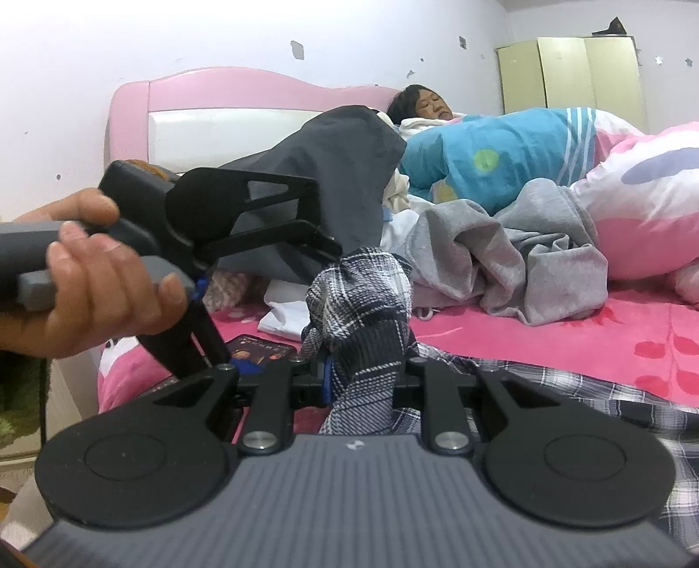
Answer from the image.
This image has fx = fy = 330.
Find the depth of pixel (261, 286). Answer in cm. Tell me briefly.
The camera's distance to pixel (261, 286) comes out to 43.6 cm.
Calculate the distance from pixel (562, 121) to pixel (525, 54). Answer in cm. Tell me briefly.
Pixel (562, 121) and pixel (525, 54) sit about 174.6 cm from each other.
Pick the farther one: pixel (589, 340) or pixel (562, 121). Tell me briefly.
For pixel (589, 340) versus pixel (562, 121), the deeper object is pixel (562, 121).
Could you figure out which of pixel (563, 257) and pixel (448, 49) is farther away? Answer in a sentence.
Between pixel (563, 257) and pixel (448, 49), the one lying at greater depth is pixel (448, 49).
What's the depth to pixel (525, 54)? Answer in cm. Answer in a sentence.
From where the picture was taken, pixel (525, 54) is about 161.5 cm away.
